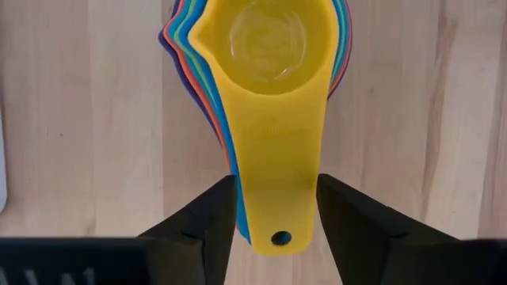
[request] I need the approach-axis distance from the fingertips to the yellow cup @ <269, 47>. (Unit: millimeters) Roughly is fine. Tell me briefly.
[reply] 13 mm in the pointing direction.
[request] From the end effector's own viewpoint, up or down to point at the yellow cup @ <269, 47>? Tell me briefly.
[reply] Up, in the camera frame.
[request] What's the left-right separation from the fingertips to the yellow cup @ <269, 47> in millimeters? Roughly is fine. Tell me briefly.
[reply] Around 4 mm to the left.
